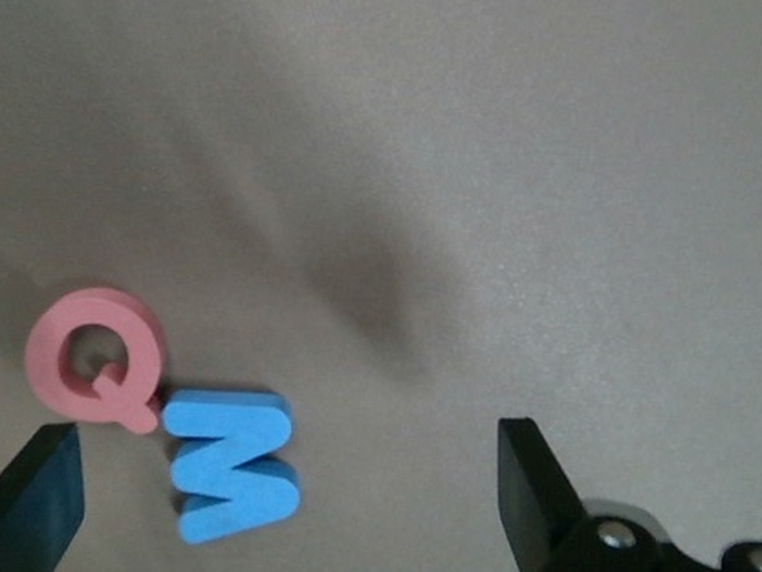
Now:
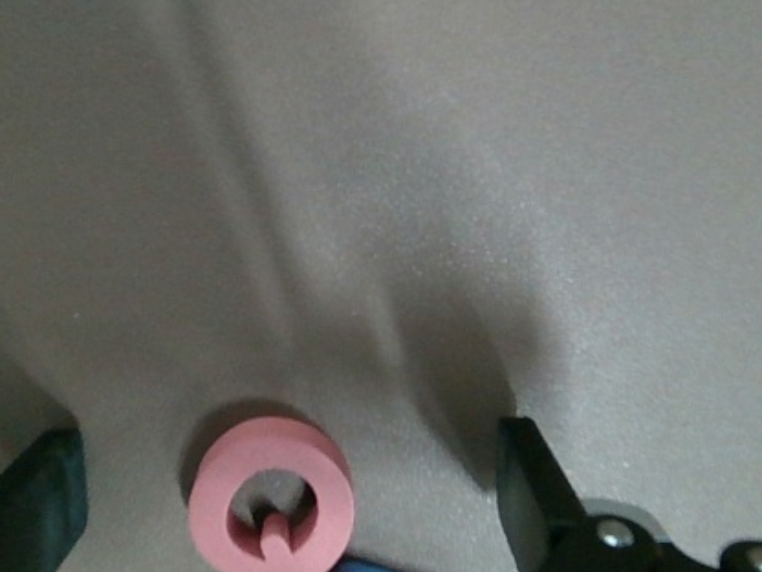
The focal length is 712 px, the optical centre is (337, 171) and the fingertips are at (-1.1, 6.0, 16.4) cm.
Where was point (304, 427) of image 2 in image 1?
[116, 293]
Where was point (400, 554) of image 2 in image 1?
[222, 375]
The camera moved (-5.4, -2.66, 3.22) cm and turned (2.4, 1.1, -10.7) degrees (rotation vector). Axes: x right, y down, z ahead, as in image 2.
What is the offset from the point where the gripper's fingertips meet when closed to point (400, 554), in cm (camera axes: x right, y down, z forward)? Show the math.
Match in image 1: (222, 375)
Lens distortion: small
Without the rotation = (222, 375) rotated by (-2.4, -1.1, 10.7) degrees = (167, 382)
Disparity in x = 167 − 400 = -233 px
Pixels from centre = 167 − 337 = -170 px
Depth = (focal length × move right − pixels from centre × move ahead) ÷ disparity = (712 × (-5.4) − (-170) × 3.22) ÷ (-233) = (-3844.8 − (-547.4)) ÷ (-233) = -3297.4 ÷ (-233) = 14.2 cm
Right of the camera = (x − centre x) × depth ÷ focal length = (400 − 337) × 14.2 ÷ 712 = 1.3 cm
Down from the camera = (y − centre y) × depth ÷ focal length = (554 − 171) × 14.2 ÷ 712 = 7.6 cm
From the fingertips = (right, down, depth) − fingertips = (1.3, 7.6, 14.2) − (-1.1, 6.0, 16.4) = (2.4, 1.6, -2.2) cm
If I closed now, would that point be between the fingertips? maybe
